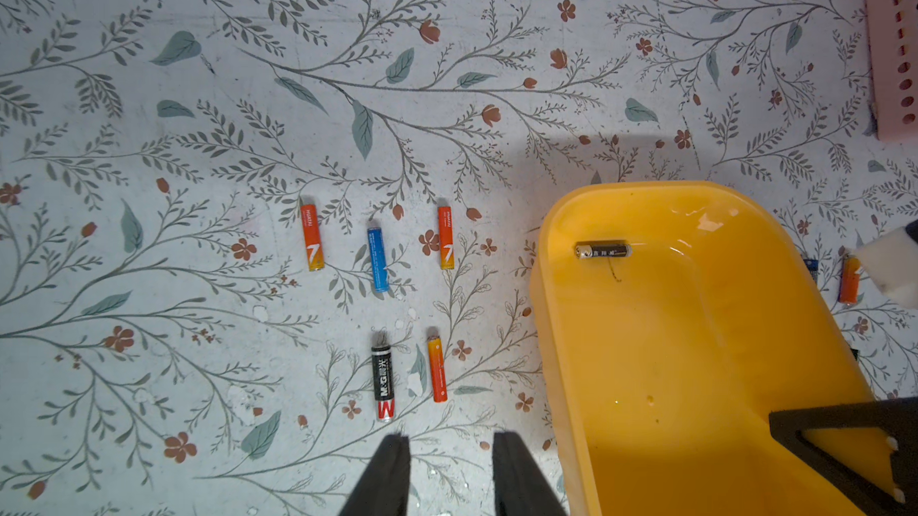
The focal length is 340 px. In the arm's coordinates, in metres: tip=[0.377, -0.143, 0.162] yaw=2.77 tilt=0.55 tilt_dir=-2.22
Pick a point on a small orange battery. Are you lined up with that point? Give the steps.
Small orange battery: at (434, 344)
Where the gripper would land: (427, 345)
Error right in the image ≈ 0.005 m
Error up in the image ≈ 0.001 m
Image right, in the arm's axes = (cos(yaw), sin(yaw)) = (cos(2.77), sin(2.77)) = (-0.932, 0.363)
Image up, in the arm's axes = (-sin(yaw), cos(yaw)) = (-0.363, -0.932)
Move = error right × image right + error up × image up = 0.005 × (-0.932, 0.363) + 0.001 × (-0.363, -0.932) = (-0.005, 0.001) m
New position = tip + move = (0.377, -0.143) + (-0.005, 0.001) = (0.372, -0.142) m
Length of the move = √((-0.005)² + 0.001²) = 0.005 m
Lined up (within 0.02 m)? 0.005 < 0.02, so yes
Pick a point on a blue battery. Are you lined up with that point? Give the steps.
Blue battery: at (380, 274)
Where the gripper would land: (427, 345)
Error right in the image ≈ -0.033 m
Error up in the image ≈ 0.047 m
Image right, in the arm's axes = (cos(yaw), sin(yaw)) = (cos(2.77), sin(2.77)) = (-0.932, 0.363)
Image up, in the arm's axes = (-sin(yaw), cos(yaw)) = (-0.363, -0.932)
Move = error right × image right + error up × image up = -0.033 × (-0.932, 0.363) + 0.047 × (-0.363, -0.932) = (0.014, -0.056) m
New position = tip + move = (0.377, -0.143) + (0.014, -0.056) = (0.391, -0.199) m
Length of the move = √(0.014² + (-0.056)²) = 0.058 m
Lined up (within 0.02 m)? 0.058 ≥ 0.02, so no
